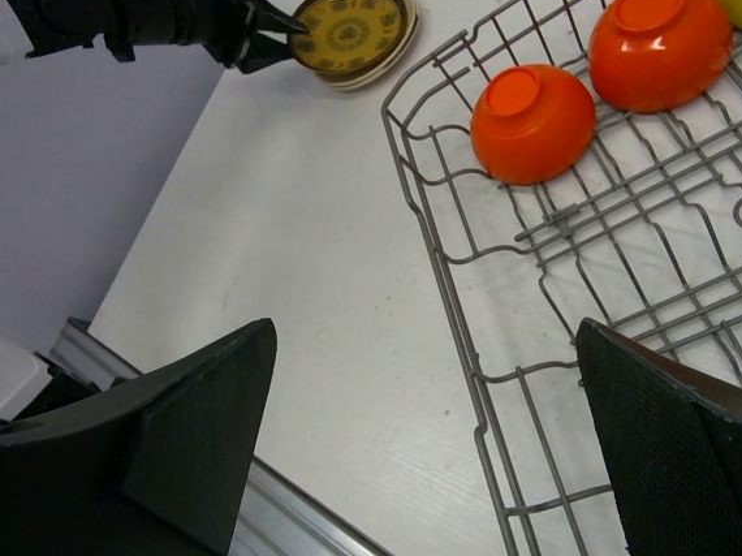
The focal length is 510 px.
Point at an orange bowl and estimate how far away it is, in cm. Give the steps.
Position in the image: (660, 42)
Endpoints: (613, 2), (702, 91)
Size in pixels = sqrt((702 - 613)**2 + (91 - 2)**2) = 126 px
Physical size ~ 9.7 cm
Distance = focal length * physical size / size in pixels = 510 * 9.7 / 126 = 39.3 cm
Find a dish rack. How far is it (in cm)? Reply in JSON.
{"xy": [684, 237], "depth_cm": 36.9}
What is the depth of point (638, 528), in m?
0.104
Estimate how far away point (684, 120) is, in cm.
40.1
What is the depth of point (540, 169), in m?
0.422
